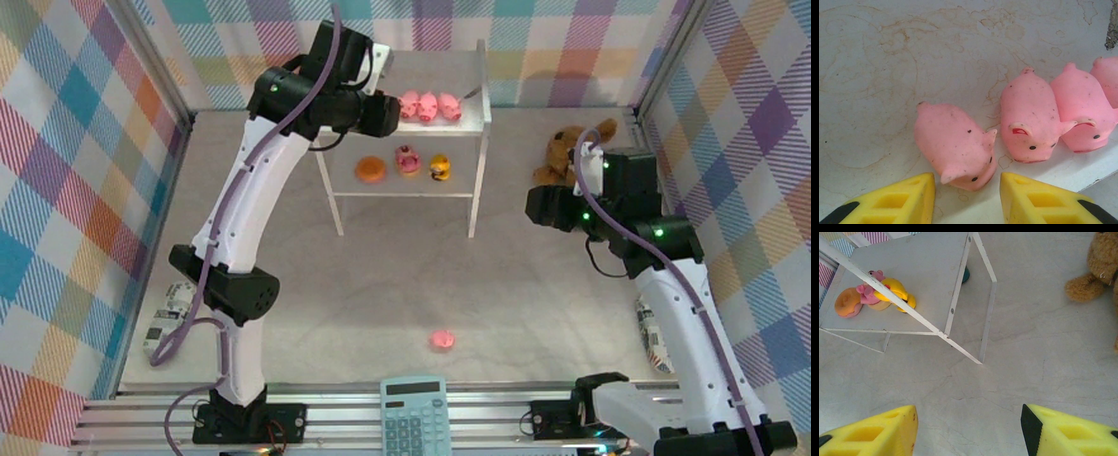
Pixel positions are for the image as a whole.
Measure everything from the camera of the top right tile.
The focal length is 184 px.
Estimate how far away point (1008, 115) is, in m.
0.092
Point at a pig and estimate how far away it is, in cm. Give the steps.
Location: (954, 147)
Endpoints: (916, 143), (994, 150)
Size in the image = √((994 - 916)² + (150 - 143)²) = 78 px
Real size ≈ 3.6 cm
Distance = focal length · real size / size in the image = 184 · 3.6 / 78 = 8.5 cm
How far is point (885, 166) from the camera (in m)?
0.098
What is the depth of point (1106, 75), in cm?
10.4
